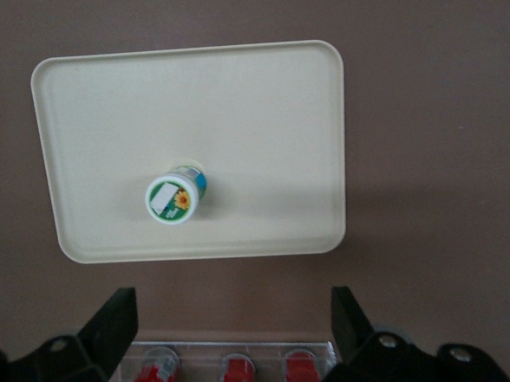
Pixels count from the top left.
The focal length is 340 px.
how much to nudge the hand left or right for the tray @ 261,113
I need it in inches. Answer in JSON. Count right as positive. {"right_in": 0.6}
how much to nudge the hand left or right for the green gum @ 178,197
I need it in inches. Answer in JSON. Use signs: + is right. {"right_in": -2.9}
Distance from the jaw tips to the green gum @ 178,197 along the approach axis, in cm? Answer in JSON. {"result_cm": 20.1}
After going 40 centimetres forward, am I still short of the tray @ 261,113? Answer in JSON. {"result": false}
